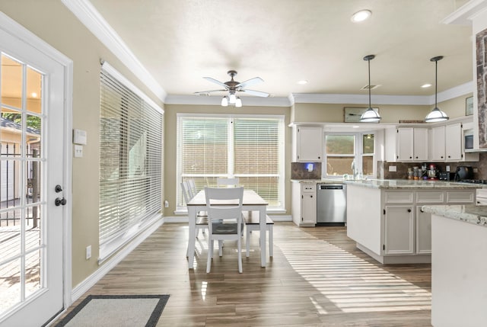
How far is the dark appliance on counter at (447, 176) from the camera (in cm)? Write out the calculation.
Opposite edges: (438, 175), (454, 176)
Actual size ≈ 33.9 cm
Size in the image = √((454 - 438)² + (176 - 175)²) = 16 px
Focal length ≈ 250 px
Distance from the camera = focal length · actual size / size in the image = 250 · 33.9 / 16 = 529.7 cm
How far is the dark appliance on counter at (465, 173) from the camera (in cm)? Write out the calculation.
Opposite edges: (455, 173), (474, 173)
Actual size ≈ 34.6 cm
Size in the image = 474 - 455 = 19 px
Distance from the camera = focal length · actual size / size in the image = 250 · 34.6 / 19 = 455.3 cm
